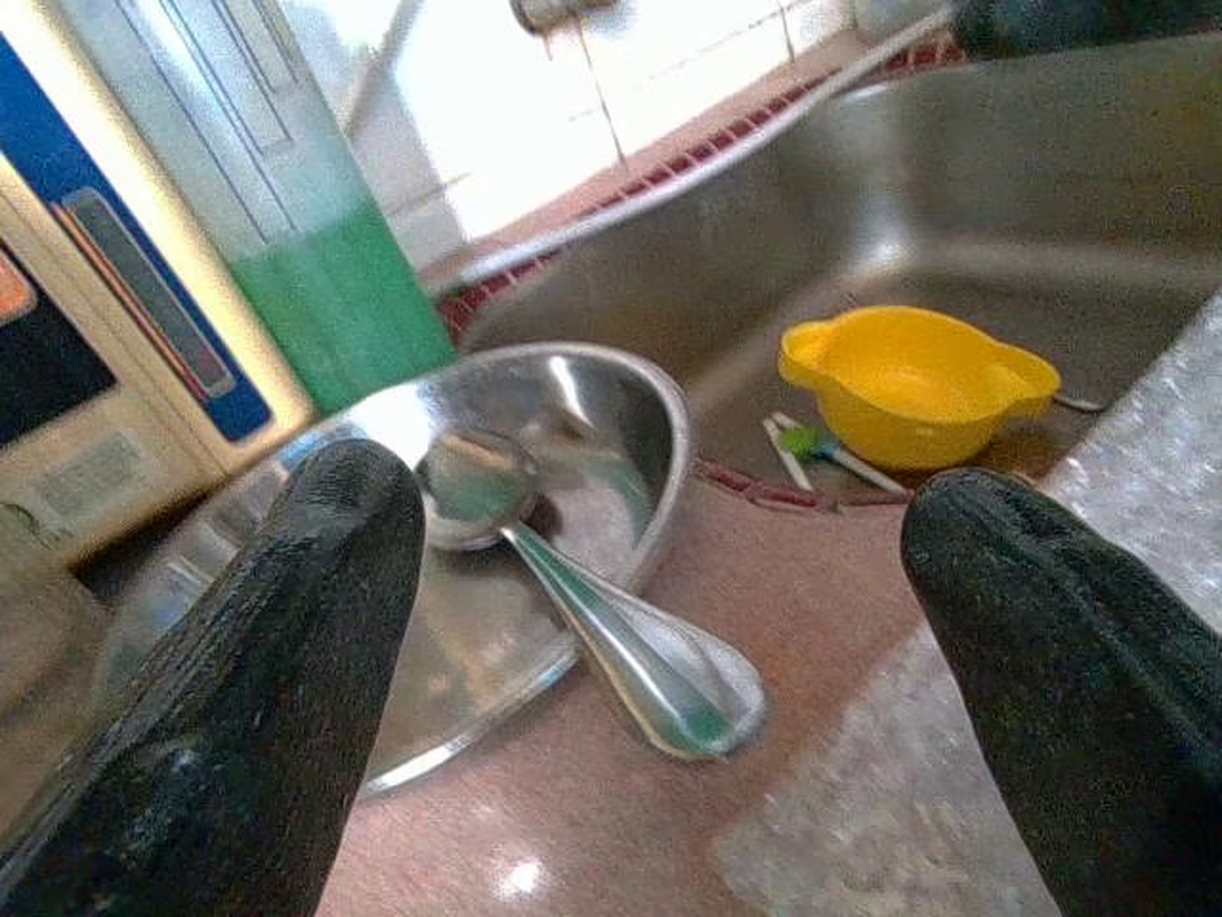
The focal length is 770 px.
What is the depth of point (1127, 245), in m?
0.468
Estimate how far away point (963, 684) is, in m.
0.087
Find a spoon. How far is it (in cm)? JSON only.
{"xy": [571, 614], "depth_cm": 14.3}
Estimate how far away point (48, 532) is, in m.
0.243
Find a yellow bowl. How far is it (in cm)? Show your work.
Position in the image: (913, 381)
Edge pixels: (786, 331), (1002, 432)
Span in pixels = sqrt((1002 - 786)^2 + (432 - 331)^2) = 238 px
Actual span ≈ 13.0 cm
Distance from the camera = focal length * actual span / span in pixels = 770 * 13.0 / 238 = 42.1 cm
